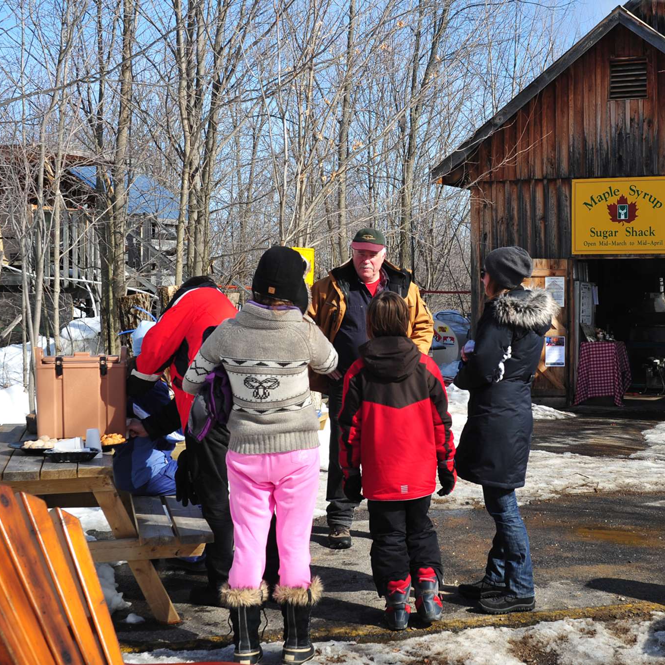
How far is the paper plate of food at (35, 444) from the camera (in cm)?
418.4
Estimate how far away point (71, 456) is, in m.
4.129
